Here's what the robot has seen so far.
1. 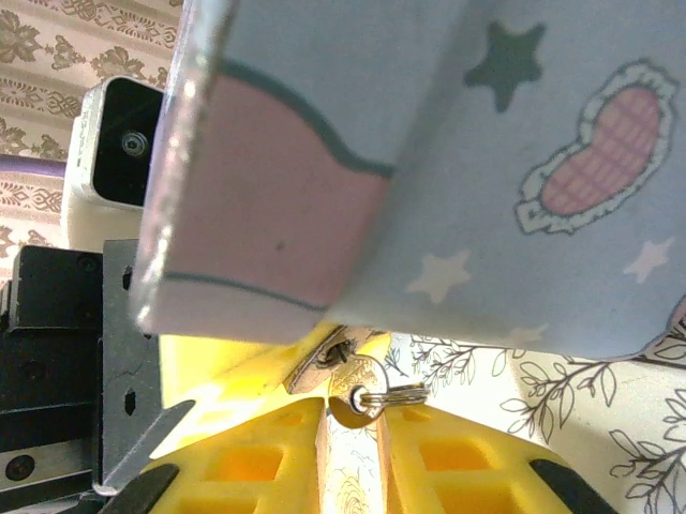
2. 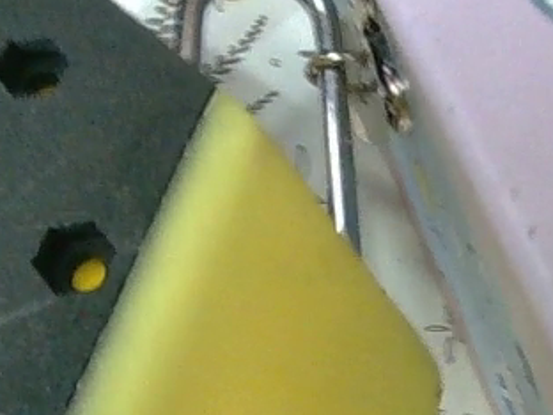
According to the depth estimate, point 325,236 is 6.1 cm from the camera.
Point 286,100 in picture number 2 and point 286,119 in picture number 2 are 0.6 cm apart.
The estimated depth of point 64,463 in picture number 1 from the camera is 10.7 cm.
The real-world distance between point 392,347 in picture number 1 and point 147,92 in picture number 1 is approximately 11.9 cm.
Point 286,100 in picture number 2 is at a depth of 16.7 cm.
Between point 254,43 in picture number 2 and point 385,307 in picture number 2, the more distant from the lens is point 254,43 in picture number 2.
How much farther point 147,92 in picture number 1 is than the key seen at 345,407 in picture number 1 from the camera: 5.3 cm.
